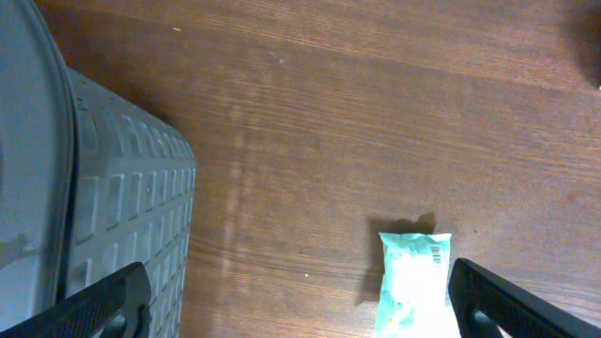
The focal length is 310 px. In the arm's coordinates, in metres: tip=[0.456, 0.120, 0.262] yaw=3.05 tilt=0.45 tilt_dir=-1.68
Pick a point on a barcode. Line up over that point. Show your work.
Barcode: pixel (437, 257)
Spot straight below the gripper: (299, 195)
Gap right in the image ≈ 0.153 m
Gap up in the image ≈ -0.065 m
Image right, in the arm's axes = (cos(yaw), sin(yaw)) = (cos(3.05), sin(3.05)) = (-0.996, 0.091)
Image up, in the arm's axes = (-sin(yaw), cos(yaw)) = (-0.091, -0.996)
Move = gap right × image right + gap up × image up = 0.153 × (-0.996, 0.091) + (-0.065) × (-0.091, -0.996) = (-0.146, 0.079) m
Target = tip + move = (0.456, 0.120) + (-0.146, 0.079) = (0.310, 0.199) m
Length of the move = √((-0.146)² + 0.079²) = 0.166 m
Lined up before moving (within 0.02 m)? 0.166 ≥ 0.02, so no
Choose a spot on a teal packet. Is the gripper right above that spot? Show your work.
Teal packet: pixel (416, 252)
Spot straight below the gripper: (299, 195)
Gap right in the image ≈ 0.130 m
Gap up in the image ≈ -0.059 m
Image right, in the arm's axes = (cos(yaw), sin(yaw)) = (cos(3.05), sin(3.05)) = (-0.996, 0.091)
Image up, in the arm's axes = (-sin(yaw), cos(yaw)) = (-0.091, -0.996)
Move = gap right × image right + gap up × image up = 0.130 × (-0.996, 0.091) + (-0.059) × (-0.091, -0.996) = (-0.124, 0.071) m
Target = tip + move = (0.456, 0.120) + (-0.124, 0.071) = (0.332, 0.191) m
Length of the move = √((-0.124)² + 0.071²) = 0.143 m
Lined up (within 0.02 m)? 0.143 ≥ 0.02, so no
